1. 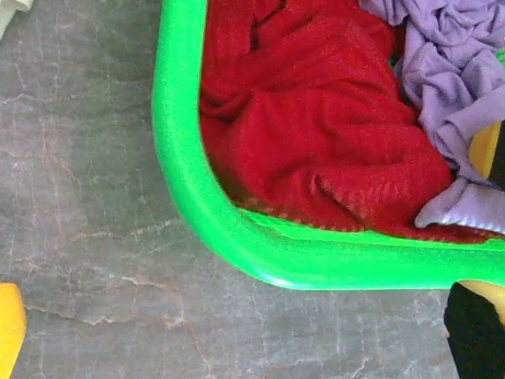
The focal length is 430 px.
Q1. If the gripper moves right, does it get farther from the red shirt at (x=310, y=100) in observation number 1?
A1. Nope

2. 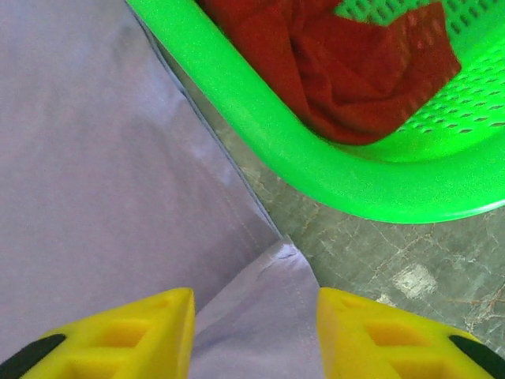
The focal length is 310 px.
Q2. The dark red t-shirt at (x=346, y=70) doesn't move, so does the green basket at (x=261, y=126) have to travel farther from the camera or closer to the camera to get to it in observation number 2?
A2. farther

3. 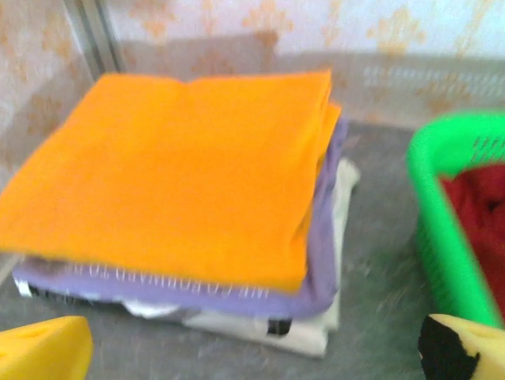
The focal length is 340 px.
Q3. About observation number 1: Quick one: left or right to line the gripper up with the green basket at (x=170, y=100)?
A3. left

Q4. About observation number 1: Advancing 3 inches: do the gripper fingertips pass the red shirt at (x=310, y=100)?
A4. Nope

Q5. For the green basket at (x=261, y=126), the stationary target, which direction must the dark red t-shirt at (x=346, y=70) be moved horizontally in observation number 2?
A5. left

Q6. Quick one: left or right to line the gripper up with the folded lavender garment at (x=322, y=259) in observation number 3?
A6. right

